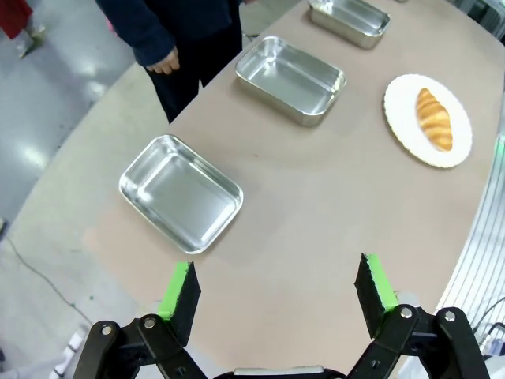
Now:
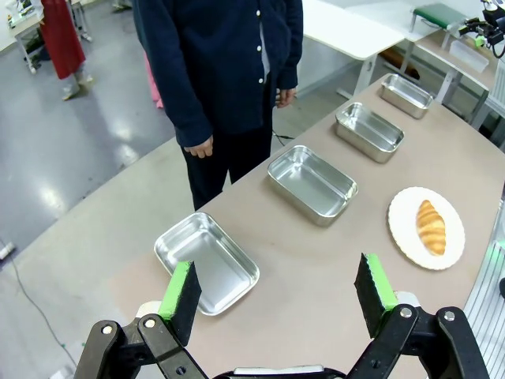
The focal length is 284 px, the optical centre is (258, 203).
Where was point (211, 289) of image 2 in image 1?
[194, 220]
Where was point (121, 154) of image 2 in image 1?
[88, 91]
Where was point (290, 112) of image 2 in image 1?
[259, 10]
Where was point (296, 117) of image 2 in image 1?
[266, 14]
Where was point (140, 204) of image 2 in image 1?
[116, 137]
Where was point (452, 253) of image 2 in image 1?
[460, 148]
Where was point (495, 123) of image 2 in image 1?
[481, 12]
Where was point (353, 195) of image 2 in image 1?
[341, 87]
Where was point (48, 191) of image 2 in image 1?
[24, 152]
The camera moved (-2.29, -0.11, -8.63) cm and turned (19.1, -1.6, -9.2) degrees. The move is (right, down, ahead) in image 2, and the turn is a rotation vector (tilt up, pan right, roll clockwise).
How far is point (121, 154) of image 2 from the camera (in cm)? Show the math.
Same point in image 1: (88, 91)
Lens distortion: too large to triangulate
Depth ~ 191.7 cm
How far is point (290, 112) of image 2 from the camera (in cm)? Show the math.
Same point in image 1: (259, 10)
Lens distortion: too large to triangulate
Depth ~ 217.0 cm
